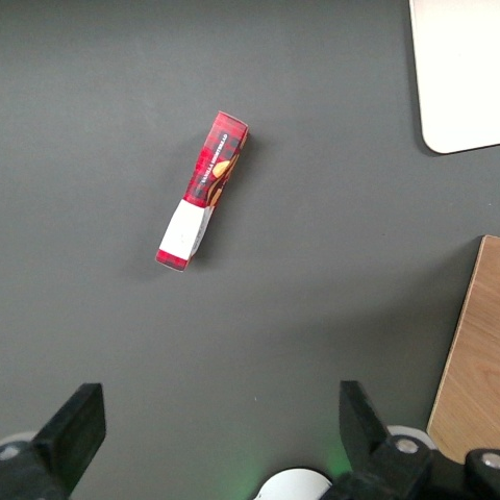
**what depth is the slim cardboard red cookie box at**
543 millimetres

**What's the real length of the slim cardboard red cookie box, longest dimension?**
220 millimetres

